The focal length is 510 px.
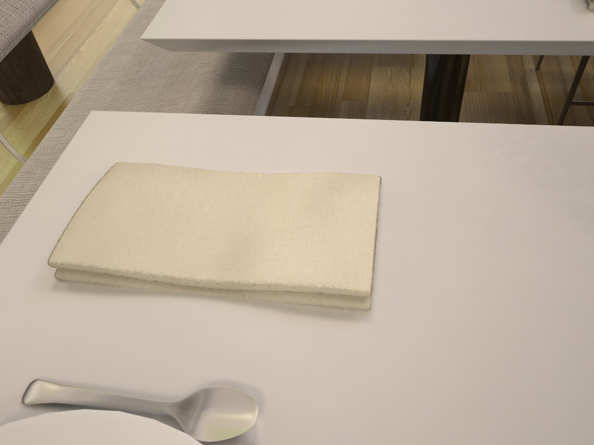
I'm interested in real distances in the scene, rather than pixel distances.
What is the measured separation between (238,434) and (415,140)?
13.0 inches

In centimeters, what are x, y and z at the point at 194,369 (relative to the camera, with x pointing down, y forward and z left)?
(13, 38, 8)

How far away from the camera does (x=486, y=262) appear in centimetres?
42

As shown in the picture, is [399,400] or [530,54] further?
[530,54]

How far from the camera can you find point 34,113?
1.94m

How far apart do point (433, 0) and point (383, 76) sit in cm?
120

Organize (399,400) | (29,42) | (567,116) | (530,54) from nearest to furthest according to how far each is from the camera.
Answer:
1. (399,400)
2. (530,54)
3. (567,116)
4. (29,42)

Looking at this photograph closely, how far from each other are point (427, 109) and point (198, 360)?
1.06 metres

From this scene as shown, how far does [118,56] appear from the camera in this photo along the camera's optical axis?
1.32 meters

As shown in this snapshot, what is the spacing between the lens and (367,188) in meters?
0.47

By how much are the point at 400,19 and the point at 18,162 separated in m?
1.53

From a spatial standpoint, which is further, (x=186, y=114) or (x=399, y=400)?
(x=186, y=114)

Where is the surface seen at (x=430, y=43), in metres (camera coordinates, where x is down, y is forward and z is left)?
(-0.20, 0.66, -0.17)

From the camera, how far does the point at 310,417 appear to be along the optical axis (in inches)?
13.9

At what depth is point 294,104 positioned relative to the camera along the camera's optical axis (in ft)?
6.01

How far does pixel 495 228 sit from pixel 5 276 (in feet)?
1.42

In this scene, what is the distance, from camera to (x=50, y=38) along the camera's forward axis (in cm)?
232

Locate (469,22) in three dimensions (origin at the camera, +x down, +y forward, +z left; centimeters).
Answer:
(-23, 67, -22)

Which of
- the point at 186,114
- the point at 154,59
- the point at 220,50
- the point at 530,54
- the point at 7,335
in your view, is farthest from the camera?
the point at 154,59

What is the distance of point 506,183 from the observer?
0.48m

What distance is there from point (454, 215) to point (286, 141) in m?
0.19

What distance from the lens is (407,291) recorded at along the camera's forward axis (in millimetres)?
410

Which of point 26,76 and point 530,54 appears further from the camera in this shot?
point 26,76
